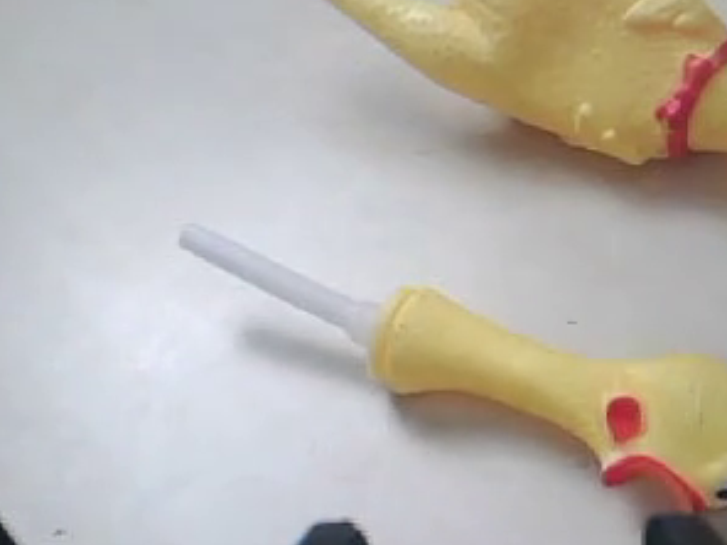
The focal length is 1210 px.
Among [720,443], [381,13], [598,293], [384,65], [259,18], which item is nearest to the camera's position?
[720,443]

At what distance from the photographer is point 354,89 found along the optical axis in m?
0.58

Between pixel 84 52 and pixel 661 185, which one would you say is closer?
pixel 661 185

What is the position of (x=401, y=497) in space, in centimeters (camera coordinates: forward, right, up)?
(43.7, 1.4, -8.1)

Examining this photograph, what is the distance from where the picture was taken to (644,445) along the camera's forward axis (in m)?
0.40

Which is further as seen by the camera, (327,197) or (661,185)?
(327,197)

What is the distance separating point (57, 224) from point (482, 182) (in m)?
0.20

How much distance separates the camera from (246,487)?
17.96 inches

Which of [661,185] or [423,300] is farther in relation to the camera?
[661,185]

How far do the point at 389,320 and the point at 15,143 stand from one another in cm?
26.1

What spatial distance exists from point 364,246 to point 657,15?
0.15 m

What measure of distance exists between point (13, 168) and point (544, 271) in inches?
10.59

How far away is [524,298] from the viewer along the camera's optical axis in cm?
48.0

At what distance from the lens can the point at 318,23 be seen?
62.0cm

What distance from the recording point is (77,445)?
488mm

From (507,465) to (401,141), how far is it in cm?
17.9

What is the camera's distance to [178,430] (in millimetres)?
480

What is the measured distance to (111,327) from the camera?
20.56 inches

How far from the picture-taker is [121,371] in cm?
50.6

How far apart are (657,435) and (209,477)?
17.0 cm

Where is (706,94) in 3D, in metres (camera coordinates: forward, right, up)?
(0.461, 0.133, 0.070)

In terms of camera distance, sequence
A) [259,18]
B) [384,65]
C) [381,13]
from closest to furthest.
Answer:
[381,13] → [384,65] → [259,18]

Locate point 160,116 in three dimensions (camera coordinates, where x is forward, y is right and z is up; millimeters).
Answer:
(602, -97, 75)
